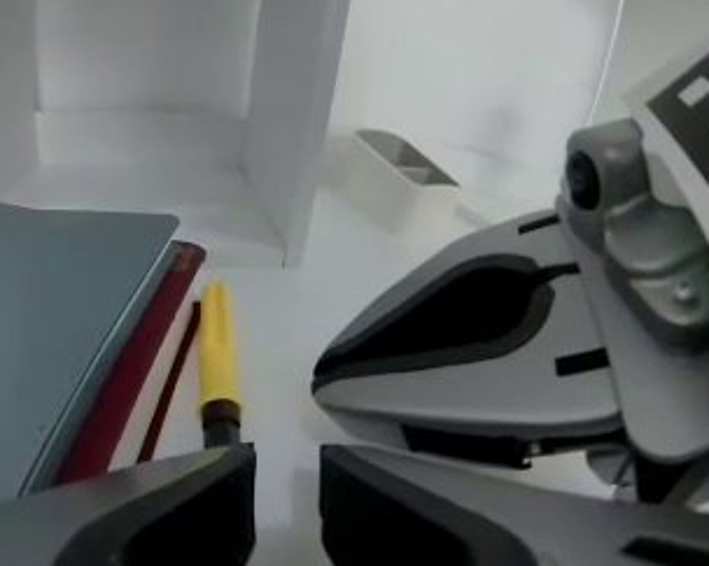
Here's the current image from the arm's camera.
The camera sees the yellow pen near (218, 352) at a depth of 15.2 cm.
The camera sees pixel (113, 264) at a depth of 11.7 cm.
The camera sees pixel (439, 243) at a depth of 39.1 cm.
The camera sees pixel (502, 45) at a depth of 49.8 cm.
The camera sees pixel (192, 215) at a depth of 28.0 cm.
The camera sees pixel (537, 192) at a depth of 68.8 cm.
